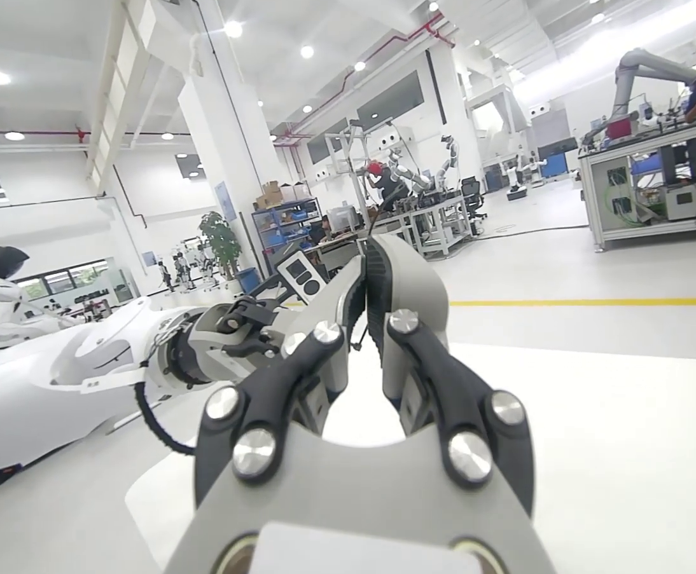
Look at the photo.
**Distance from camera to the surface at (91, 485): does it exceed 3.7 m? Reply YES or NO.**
NO

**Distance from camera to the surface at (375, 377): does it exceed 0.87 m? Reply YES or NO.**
NO

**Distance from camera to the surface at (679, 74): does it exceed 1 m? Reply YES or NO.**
YES

